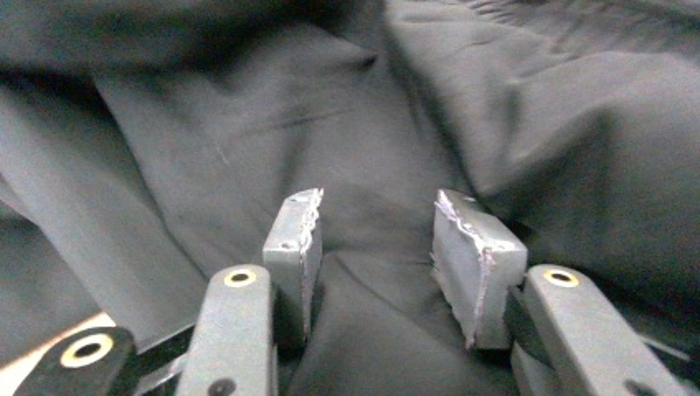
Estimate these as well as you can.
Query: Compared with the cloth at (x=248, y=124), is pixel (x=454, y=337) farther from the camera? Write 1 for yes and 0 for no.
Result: 0
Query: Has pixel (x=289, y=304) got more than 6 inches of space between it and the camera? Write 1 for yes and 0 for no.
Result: 0
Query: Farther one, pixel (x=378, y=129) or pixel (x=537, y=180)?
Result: pixel (x=378, y=129)
